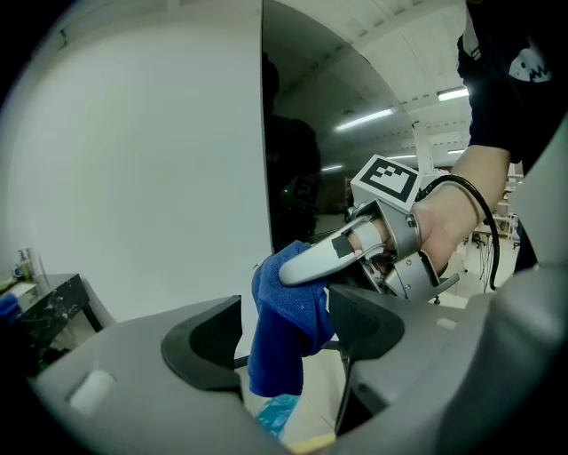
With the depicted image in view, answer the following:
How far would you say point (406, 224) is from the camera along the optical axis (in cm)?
11.4

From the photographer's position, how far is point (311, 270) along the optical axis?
0.413 ft

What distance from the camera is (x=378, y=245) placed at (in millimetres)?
124

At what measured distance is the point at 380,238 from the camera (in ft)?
0.409

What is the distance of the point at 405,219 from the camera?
0.381 feet

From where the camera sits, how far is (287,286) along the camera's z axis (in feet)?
0.414

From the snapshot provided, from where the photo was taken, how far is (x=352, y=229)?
0.420ft

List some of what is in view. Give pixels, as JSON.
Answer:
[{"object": "cloth", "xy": [287, 329]}]
